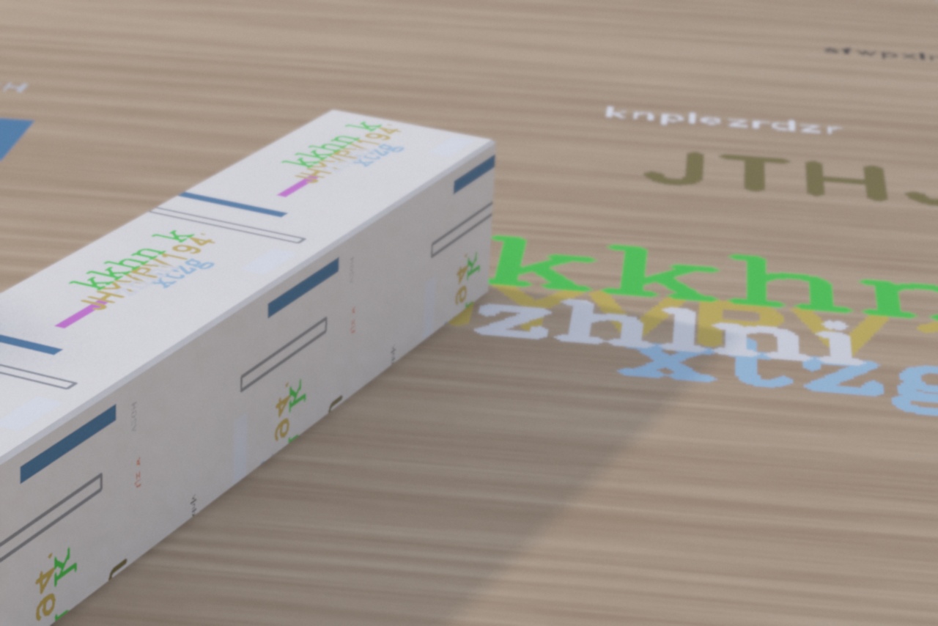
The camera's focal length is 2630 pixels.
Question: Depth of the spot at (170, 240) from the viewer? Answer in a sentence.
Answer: The depth is 20.5 inches.

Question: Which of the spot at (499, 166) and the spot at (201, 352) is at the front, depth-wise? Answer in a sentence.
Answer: The spot at (201, 352) is in front.

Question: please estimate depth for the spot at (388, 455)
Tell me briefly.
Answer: About 20.5 inches.

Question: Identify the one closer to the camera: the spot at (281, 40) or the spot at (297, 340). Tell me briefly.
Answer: The spot at (297, 340), it seems.

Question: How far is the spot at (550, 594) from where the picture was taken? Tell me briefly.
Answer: Estimated at 18.5 inches.

